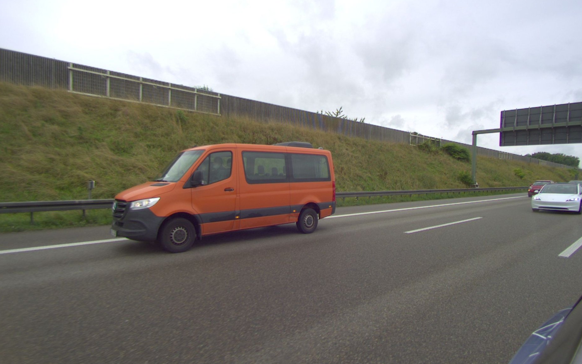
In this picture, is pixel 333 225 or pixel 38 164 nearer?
pixel 333 225

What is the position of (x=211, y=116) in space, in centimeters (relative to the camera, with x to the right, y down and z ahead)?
(-633, -501, 2480)

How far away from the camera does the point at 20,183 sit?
12.5 m

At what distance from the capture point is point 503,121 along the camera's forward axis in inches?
1525

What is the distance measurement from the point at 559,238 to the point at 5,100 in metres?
23.3

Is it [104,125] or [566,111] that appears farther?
[566,111]

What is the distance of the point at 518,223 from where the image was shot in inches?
423

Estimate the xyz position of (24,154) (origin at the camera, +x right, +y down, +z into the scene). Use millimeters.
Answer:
(-11213, -1103, 13179)

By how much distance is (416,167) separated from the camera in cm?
3677

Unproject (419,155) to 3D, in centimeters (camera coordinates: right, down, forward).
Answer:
(1735, -350, 4224)

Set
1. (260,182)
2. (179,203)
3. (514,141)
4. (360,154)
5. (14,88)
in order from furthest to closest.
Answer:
1. (514,141)
2. (360,154)
3. (14,88)
4. (260,182)
5. (179,203)

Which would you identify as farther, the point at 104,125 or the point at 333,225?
the point at 104,125

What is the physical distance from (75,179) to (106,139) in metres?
3.69

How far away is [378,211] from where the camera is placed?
47.6ft

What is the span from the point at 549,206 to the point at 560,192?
1.10 m

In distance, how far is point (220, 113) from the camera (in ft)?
86.1

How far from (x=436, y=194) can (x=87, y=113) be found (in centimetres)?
2523

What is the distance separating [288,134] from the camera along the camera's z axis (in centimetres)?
2862

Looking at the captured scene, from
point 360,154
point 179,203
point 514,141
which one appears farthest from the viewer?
point 514,141

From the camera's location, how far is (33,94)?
56.9 ft

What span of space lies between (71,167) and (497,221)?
17.7 m

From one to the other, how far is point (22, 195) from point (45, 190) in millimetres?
696

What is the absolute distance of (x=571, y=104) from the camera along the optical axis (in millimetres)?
33783
